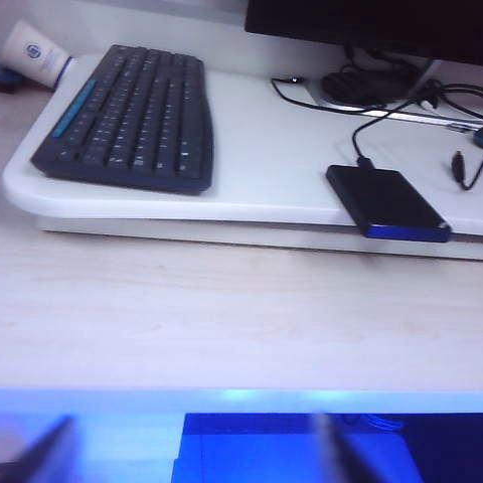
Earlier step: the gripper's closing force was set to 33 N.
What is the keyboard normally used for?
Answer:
Typing on a computer
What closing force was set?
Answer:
The closing force was set to 33 N.
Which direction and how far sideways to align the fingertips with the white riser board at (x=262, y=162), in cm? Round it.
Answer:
3 centimetres right
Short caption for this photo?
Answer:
Computer desk with a raised white shelf
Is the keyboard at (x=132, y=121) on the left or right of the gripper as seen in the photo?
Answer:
left
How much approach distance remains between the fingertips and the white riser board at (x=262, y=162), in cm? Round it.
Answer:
41 centimetres
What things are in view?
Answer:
Keyboard, black rectangular device, cables, white tube, monitor, desk
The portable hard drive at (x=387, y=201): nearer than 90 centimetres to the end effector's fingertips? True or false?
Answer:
true
